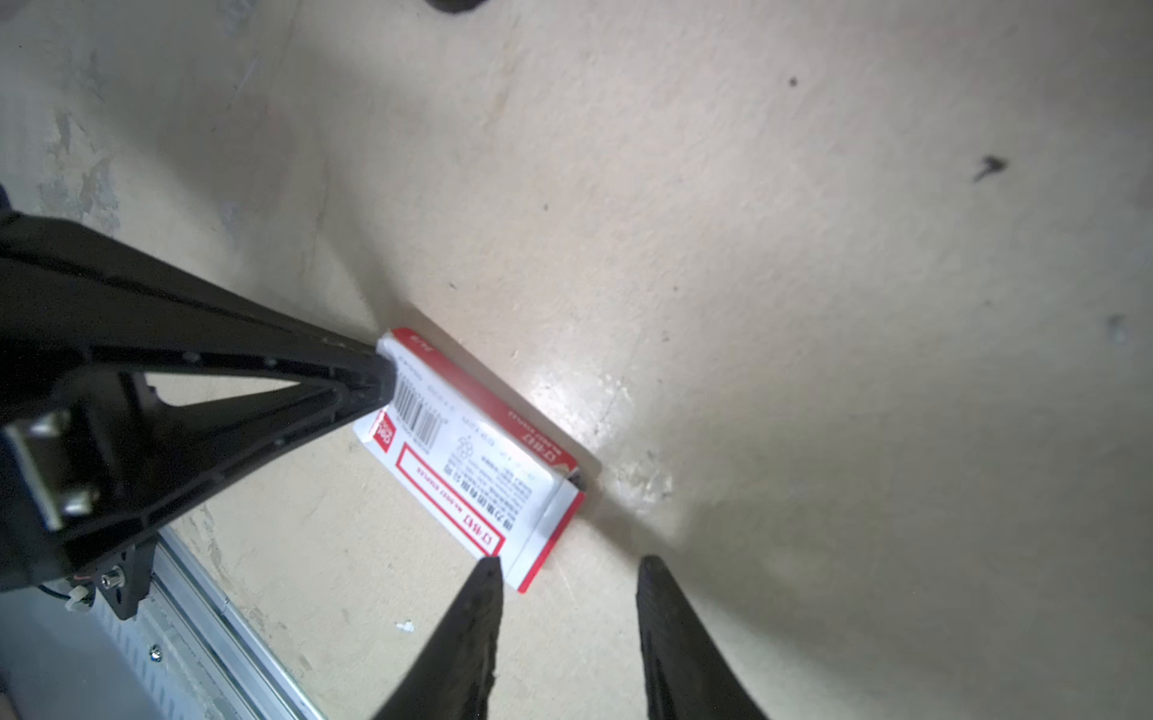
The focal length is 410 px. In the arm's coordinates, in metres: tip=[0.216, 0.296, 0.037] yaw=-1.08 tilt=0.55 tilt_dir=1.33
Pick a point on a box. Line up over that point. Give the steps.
Box: pixel (487, 460)
Where the gripper would land: (600, 536)
Gap right in the picture ≈ -0.031 m
Gap up in the picture ≈ 0.020 m
Picture right, in the arm's axes = (cos(yaw), sin(yaw)) = (cos(-1.08), sin(-1.08)) = (0.471, -0.882)
Picture up, in the arm's axes = (-sin(yaw), cos(yaw)) = (0.882, 0.471)
Move = gap right × picture right + gap up × picture up = -0.031 × (0.471, -0.882) + 0.020 × (0.882, 0.471) = (0.003, 0.037) m
Target = tip + move = (0.216, 0.296) + (0.003, 0.037) = (0.219, 0.333) m
Length of the move = √(0.003² + 0.037²) = 0.037 m
Already lined up (within 0.02 m)? 0.037 ≥ 0.02, so no
